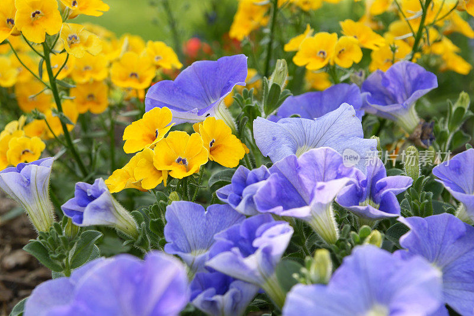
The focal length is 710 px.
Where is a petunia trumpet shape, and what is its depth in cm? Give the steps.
Pixel: (371, 287)
Edges: (287, 297), (441, 280)
Apparent size = √((441 − 287)² + (297 − 280)²) = 155 px
Actual size ≈ 5.5 cm
Distance from the camera = focal length × actual size / apparent size = 710 × 5.5 / 155 = 25.2 cm
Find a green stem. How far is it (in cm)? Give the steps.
Pixel: (60, 109)
Edges: (42, 43), (84, 176)
Apparent size = √((84 − 42)² + (176 − 43)²) = 139 px
Actual size ≈ 8.3 cm
Distance from the camera = focal length × actual size / apparent size = 710 × 8.3 / 139 = 42.4 cm
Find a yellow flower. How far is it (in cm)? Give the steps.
Pixel: (220, 142)
Edges: (203, 121), (238, 163)
Apparent size = √((238 − 203)² + (163 − 121)²) = 55 px
Actual size ≈ 2.6 cm
Distance from the camera = focal length × actual size / apparent size = 710 × 2.6 / 55 = 33.6 cm
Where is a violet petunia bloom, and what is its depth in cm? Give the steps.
Pixel: (315, 136)
Edges: (253, 135), (375, 140)
Apparent size = √((375 − 253)² + (140 − 135)²) = 122 px
Actual size ≈ 5.9 cm
Distance from the camera = focal length × actual size / apparent size = 710 × 5.9 / 122 = 34.3 cm
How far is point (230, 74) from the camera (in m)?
0.36
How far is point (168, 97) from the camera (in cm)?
37.4
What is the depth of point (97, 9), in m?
0.39
